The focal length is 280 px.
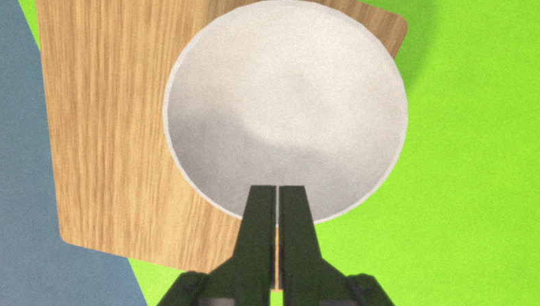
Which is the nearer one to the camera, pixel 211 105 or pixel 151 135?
pixel 211 105

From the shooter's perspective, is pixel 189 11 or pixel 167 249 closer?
pixel 189 11

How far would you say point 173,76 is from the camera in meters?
0.165

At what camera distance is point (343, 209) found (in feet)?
0.666

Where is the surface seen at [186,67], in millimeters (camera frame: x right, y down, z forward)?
(-50, -51, 167)

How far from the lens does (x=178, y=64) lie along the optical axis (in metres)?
0.161

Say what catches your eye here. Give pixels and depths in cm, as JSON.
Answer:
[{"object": "bowl", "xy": [285, 107], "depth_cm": 21.1}]

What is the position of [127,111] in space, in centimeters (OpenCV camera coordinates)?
(-11.5, -3.4, 22.6)

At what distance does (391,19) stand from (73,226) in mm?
345

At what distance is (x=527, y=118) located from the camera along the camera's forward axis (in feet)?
0.679

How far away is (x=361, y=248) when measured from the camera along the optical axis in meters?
0.280

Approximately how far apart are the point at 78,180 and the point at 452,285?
395 mm

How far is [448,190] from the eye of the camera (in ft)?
0.792

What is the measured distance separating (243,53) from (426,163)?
172 mm

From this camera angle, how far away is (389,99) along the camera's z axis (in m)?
0.172

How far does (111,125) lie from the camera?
0.763 ft

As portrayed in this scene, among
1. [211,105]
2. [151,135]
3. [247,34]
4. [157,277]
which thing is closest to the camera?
[247,34]

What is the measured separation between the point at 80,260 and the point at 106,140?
599 millimetres
